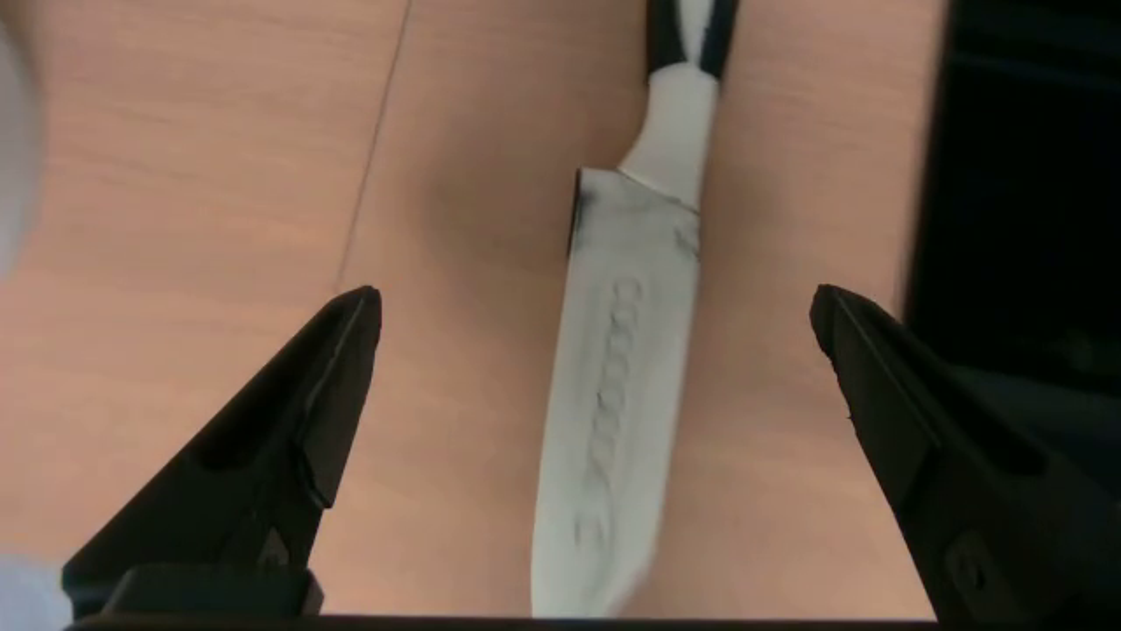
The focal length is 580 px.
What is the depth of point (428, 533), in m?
0.214
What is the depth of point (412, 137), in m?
0.236
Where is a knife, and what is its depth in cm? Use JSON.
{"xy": [636, 219], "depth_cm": 21.5}
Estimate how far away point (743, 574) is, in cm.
21.4
